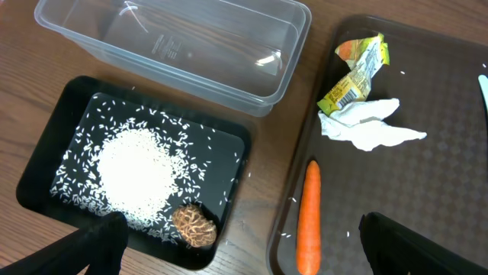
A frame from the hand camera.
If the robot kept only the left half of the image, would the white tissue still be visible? no
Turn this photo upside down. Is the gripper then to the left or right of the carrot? right
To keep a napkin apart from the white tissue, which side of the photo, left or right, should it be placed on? left
